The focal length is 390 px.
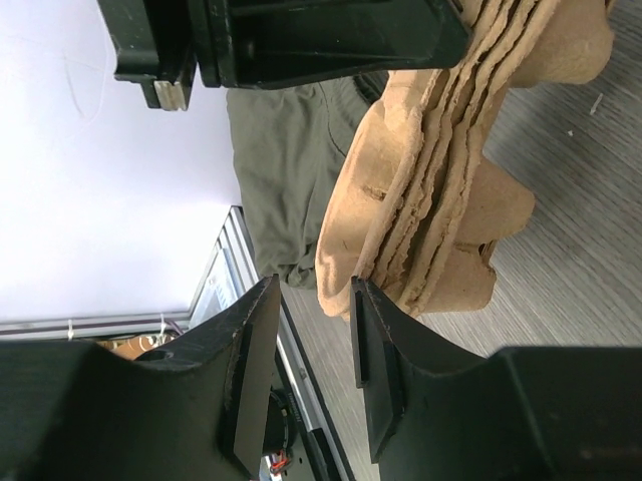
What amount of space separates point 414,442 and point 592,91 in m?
0.221

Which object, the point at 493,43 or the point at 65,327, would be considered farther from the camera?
the point at 65,327

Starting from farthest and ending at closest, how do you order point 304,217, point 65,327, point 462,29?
1. point 65,327
2. point 304,217
3. point 462,29

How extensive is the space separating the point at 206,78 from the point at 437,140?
0.082m

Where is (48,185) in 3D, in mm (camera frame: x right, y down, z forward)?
(-327, -65, 464)

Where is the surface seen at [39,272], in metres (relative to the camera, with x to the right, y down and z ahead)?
(-0.404, 0.046, 0.555)

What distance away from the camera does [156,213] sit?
1.838ft

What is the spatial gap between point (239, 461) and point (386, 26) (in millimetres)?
125

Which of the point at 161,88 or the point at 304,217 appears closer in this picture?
the point at 161,88

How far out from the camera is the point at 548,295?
22.1 cm

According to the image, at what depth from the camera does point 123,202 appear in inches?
20.62

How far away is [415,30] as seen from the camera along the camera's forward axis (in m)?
0.123

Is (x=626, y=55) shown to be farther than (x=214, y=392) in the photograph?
Yes

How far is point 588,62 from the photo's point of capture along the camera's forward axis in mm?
144

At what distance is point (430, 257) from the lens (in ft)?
0.495

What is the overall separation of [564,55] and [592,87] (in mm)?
87

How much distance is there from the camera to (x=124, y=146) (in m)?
0.465

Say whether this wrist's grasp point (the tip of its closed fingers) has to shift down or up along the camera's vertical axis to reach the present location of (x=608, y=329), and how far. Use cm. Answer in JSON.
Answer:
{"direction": "down", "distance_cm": 2.7}

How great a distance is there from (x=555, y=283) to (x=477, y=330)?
0.059 metres

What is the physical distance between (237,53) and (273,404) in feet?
1.322

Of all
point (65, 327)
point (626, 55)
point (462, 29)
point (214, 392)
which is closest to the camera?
point (214, 392)

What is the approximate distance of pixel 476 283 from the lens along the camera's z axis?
17.3 centimetres

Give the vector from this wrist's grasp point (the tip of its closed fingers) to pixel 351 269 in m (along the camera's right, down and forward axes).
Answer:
(0.017, -0.003, 0.048)

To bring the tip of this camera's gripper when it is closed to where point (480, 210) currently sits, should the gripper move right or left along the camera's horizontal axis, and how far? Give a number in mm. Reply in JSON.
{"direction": "right", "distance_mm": 69}

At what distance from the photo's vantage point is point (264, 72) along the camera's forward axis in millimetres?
119

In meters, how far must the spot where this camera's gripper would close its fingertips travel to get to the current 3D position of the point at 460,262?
0.065

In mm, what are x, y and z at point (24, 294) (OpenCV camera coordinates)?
(-439, 80, 573)
